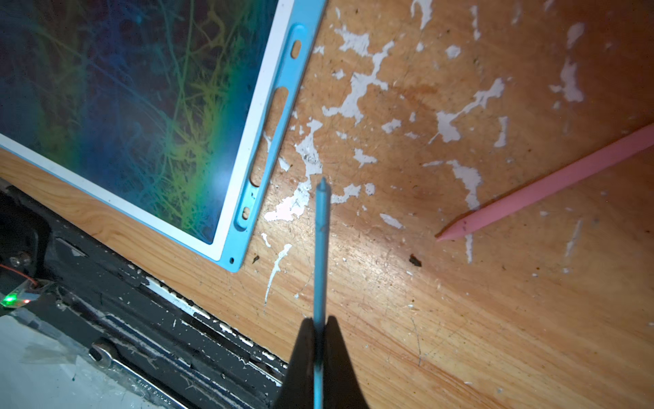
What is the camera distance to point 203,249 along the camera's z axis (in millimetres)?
170

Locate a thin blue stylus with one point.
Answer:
(322, 230)

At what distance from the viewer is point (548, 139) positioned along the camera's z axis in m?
0.115

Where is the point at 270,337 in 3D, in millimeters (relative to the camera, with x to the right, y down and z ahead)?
(-39, 100, 179)

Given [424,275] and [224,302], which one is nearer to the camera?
[424,275]

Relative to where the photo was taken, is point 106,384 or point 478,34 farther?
point 106,384

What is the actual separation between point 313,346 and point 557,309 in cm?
14.9

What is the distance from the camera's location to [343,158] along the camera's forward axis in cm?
13.8

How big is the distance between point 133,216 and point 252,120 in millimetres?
125

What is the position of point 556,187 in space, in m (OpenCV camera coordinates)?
(0.121, -0.006, 0.117)

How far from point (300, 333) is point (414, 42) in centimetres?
13.7

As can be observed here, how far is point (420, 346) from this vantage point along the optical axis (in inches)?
6.04

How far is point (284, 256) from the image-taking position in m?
0.160

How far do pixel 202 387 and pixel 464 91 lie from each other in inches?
11.30

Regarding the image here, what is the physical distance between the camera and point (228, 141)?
14.8 cm

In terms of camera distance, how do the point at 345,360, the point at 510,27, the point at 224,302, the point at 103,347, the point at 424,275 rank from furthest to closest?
1. the point at 103,347
2. the point at 224,302
3. the point at 424,275
4. the point at 510,27
5. the point at 345,360

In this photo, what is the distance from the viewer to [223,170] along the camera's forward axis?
0.153 meters

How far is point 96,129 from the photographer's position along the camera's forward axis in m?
0.167
